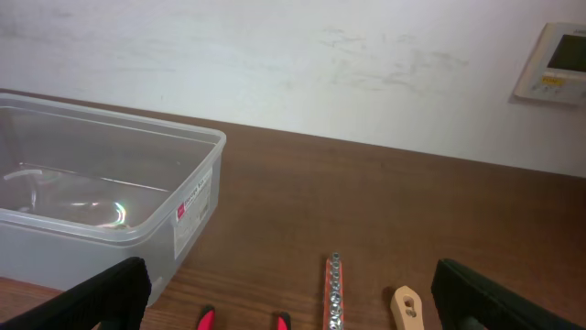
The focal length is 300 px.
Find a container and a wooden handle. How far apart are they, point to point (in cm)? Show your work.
Container: at (111, 173), depth ≈ 40.4 cm
Wooden handle: at (406, 302), depth ≈ 28.3 cm
Offset across the image ≈ 37.6 cm
Depth offset = 40.4 - 28.3 = 12.1 cm
Total distance = √(offset across the image² + depth offset²) = √(37.6² + 12.1²) = 39.5 cm
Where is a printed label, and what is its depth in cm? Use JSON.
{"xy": [192, 210], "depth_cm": 28.3}
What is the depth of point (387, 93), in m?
0.571
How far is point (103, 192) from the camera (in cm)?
38.7
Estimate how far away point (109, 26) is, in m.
0.579
